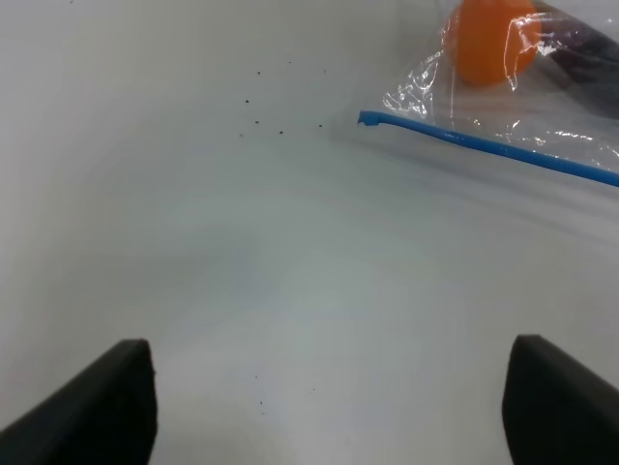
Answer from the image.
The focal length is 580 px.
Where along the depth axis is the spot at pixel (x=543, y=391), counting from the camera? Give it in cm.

From the viewpoint of this photo, the spot at pixel (x=543, y=391) is 10.5cm away.

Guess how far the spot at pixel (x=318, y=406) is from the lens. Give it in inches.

Measured from the camera, the spot at pixel (x=318, y=406) is 15.0in away.

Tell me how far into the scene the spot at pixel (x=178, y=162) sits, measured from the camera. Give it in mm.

The z-distance from the camera to the spot at pixel (x=178, y=162) is 483mm.

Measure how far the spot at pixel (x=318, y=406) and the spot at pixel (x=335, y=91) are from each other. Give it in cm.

The Euclidean distance from the spot at pixel (x=318, y=406) to the spot at pixel (x=335, y=91) measures 28.5cm.

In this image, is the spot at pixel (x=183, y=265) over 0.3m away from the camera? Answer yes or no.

yes

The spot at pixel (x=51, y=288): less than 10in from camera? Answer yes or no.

no

